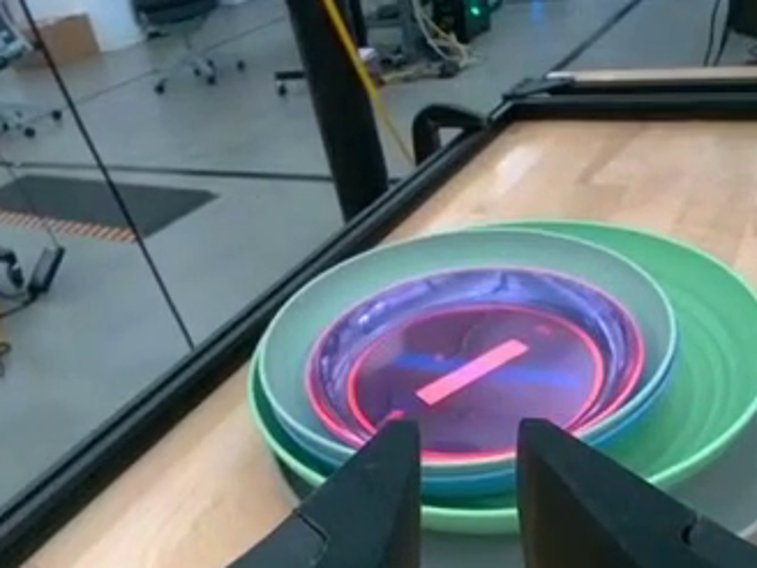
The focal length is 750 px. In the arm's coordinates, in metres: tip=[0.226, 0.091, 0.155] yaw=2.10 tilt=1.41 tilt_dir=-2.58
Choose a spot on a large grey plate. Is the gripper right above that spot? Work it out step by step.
Large grey plate: pixel (751, 486)
Going straight down, the gripper lands: below the image
Error right in the image: about 0.102 m
Error up in the image: about 0.133 m
Image right, in the arm's axes = (cos(yaw), sin(yaw)) = (cos(2.10), sin(2.10)) = (-0.505, 0.863)
Image up, in the arm's axes = (-sin(yaw), cos(yaw)) = (-0.863, -0.505)
Move = error right * image right + error up * image up = 0.102 * (-0.505, 0.863) + 0.133 * (-0.863, -0.505) = (-0.166, 0.021) m
Target = tip + move = (0.226, 0.091) + (-0.166, 0.021) = (0.060, 0.112) m
Length of the move = sqrt((-0.166)^2 + 0.021^2) = 0.167 m
Lined up (within 0.02 m)? 0.167 >= 0.02, so no
